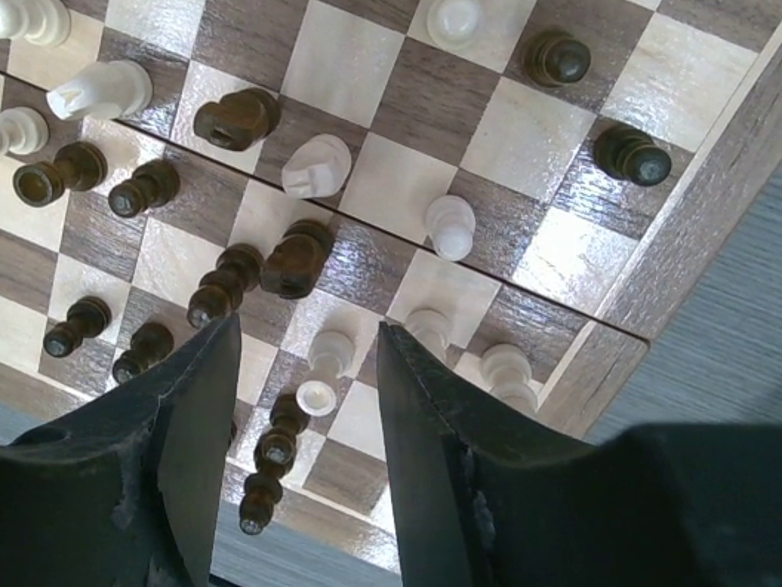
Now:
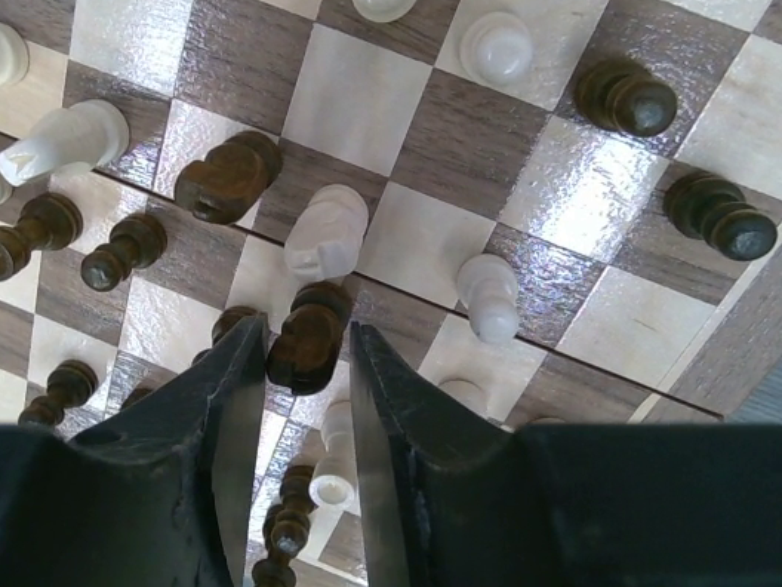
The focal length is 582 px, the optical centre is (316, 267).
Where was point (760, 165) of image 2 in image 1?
[668, 119]
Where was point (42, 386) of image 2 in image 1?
[60, 320]
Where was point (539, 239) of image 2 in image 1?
[493, 182]
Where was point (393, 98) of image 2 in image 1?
[373, 61]
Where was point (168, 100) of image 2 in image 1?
[186, 61]
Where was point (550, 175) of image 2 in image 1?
[501, 127]
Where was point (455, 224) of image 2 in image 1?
[423, 169]
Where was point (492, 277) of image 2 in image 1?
[453, 211]
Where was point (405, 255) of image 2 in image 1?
[381, 197]
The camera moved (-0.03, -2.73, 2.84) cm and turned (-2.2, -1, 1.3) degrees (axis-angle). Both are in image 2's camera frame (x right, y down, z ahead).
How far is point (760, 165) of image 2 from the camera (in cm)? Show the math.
Match in image 1: (668, 119)
Lens distortion: small
Corrected for the turn = (668, 119) rotated by (2.2, 1, -1.3) degrees = (682, 85)
Disparity in y = 85 - 165 = -80 px
Pixels from centre = 85 - 267 = -182 px
Depth = (focal length * move down - pixels from centre * move ahead) / disparity = (582 * (-2.73) - (-182) * 2.84) / (-80) = (-1588.86 - (-516.88)) / (-80) = -1071.98 / (-80) = 13.4 cm
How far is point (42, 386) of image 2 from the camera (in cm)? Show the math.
Match in image 1: (60, 320)
Lens distortion: small
Corrected for the turn = (60, 320) rotated by (2.2, 1, -1.3) degrees = (74, 303)
Disparity in y = 303 - 386 = -83 px
Pixels from centre = 303 - 267 = 36 px
Depth = (focal length * move down - pixels from centre * move ahead) / disparity = (582 * (-2.73) - 36 * 2.84) / (-83) = (-1588.86 - 102.24) / (-83) = -1691.1 / (-83) = 20.4 cm
